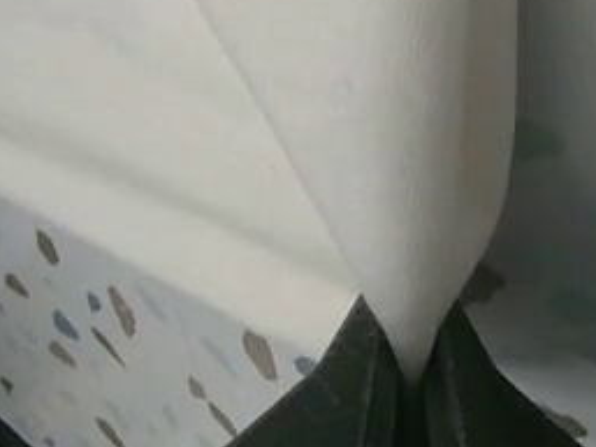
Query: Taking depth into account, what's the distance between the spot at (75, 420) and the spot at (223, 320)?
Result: 185mm.
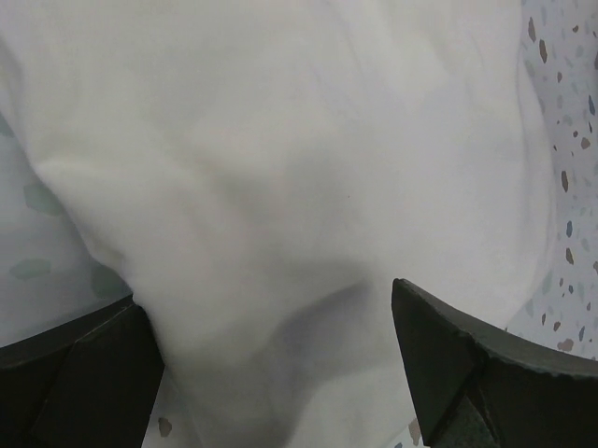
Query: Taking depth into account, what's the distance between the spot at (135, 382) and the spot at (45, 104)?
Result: 90mm.
